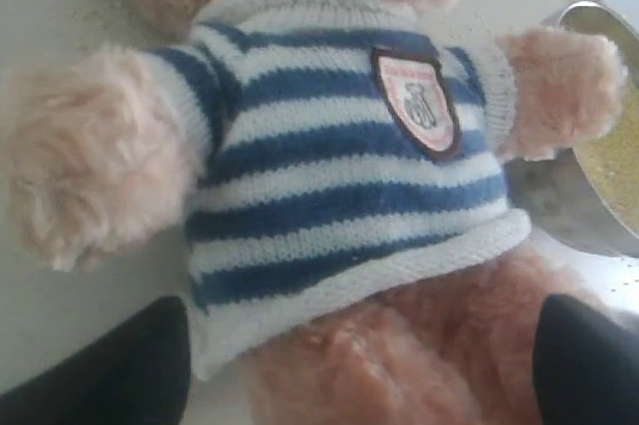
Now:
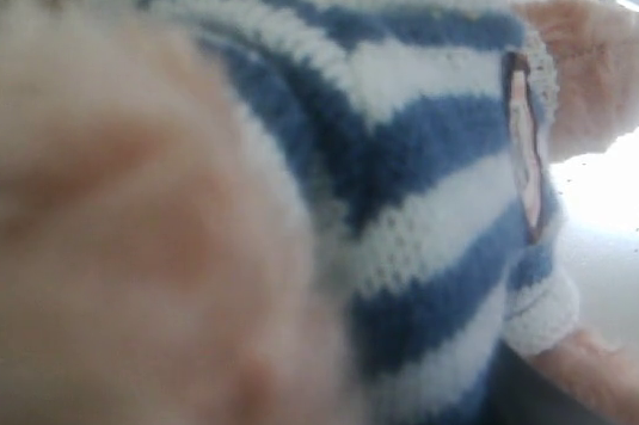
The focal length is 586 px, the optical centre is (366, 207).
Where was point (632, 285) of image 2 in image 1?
out of view
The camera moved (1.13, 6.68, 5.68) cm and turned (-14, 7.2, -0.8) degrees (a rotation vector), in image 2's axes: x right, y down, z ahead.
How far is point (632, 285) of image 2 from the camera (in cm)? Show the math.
Match in image 1: out of view, so can't triangulate
Depth ≈ 38.2 cm
